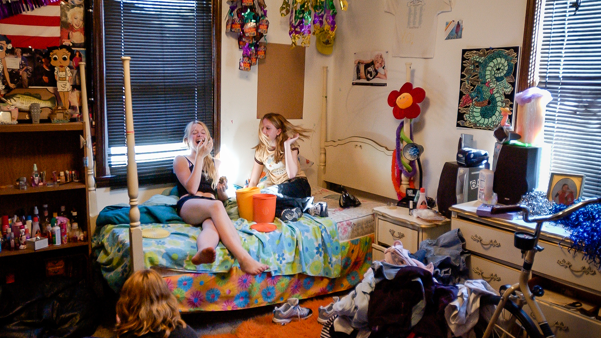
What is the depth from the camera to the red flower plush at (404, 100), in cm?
336.3
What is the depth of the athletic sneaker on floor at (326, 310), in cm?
292.2
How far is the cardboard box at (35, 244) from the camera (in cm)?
292.4
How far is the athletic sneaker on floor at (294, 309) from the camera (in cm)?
298.4
